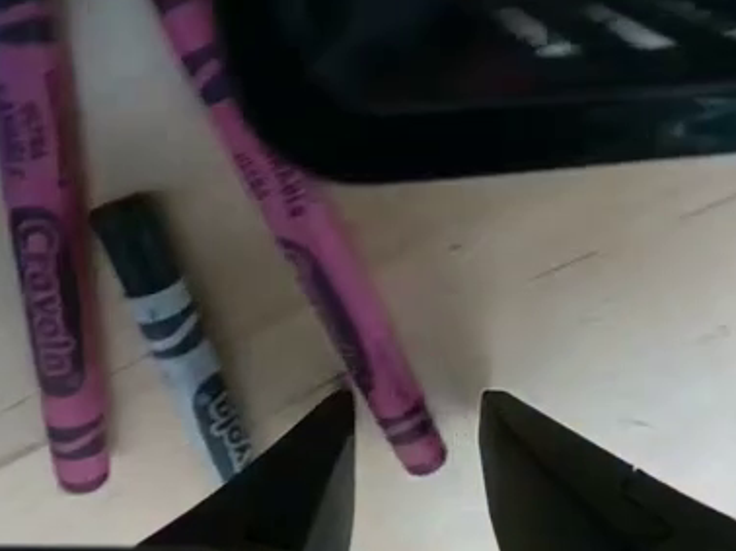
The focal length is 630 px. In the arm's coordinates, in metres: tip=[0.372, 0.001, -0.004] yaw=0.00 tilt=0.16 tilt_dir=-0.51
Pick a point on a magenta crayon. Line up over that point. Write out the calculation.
Magenta crayon: pixel (24, 61)
Going straight down, the gripper lands at: (428, 414)
Offset right in the image ≈ -0.053 m
Offset up in the image ≈ 0.058 m
Image right, in the arm's axes = (cos(yaw), sin(yaw)) = (cos(0.00), sin(0.00)) = (1.000, 0.000)
Image up, in the arm's axes = (-sin(yaw), cos(yaw)) = (0.000, 1.000)
Move = offset right × image right + offset up × image up = -0.053 × (1.000, 0.000) + 0.058 × (0.000, 1.000) = (-0.053, 0.058) m
Goal = tip + move = (0.372, 0.001) + (-0.053, 0.058) = (0.319, 0.059) m
Length of the move = √((-0.053)² + 0.058²) = 0.079 m
Already lined up (within 0.02 m)? 0.079 ≥ 0.02, so no
